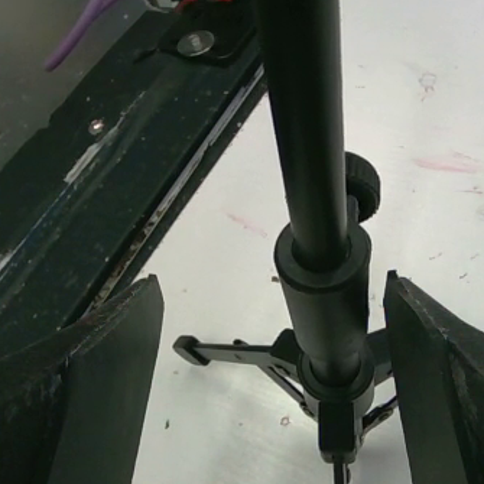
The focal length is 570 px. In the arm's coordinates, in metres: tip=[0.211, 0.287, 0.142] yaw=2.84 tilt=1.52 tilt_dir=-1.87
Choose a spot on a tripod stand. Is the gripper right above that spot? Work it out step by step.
Tripod stand: at (327, 363)
Going straight down, the gripper lands at: (296, 359)
Gap right in the image ≈ 0.013 m
Gap up in the image ≈ -0.015 m
Image right, in the arm's axes = (cos(yaw), sin(yaw)) = (cos(2.84), sin(2.84)) = (-0.955, 0.297)
Image up, in the arm's axes = (-sin(yaw), cos(yaw)) = (-0.297, -0.955)
Move = gap right * image right + gap up * image up = 0.013 * (-0.955, 0.297) + (-0.015) * (-0.297, -0.955) = (-0.008, 0.018) m
Target = tip + move = (0.211, 0.287) + (-0.008, 0.018) = (0.203, 0.305) m
Length of the move = sqrt((-0.008)^2 + 0.018^2) = 0.01970 m
Lined up (within 0.02 m)? 0.01970 < 0.02, so yes
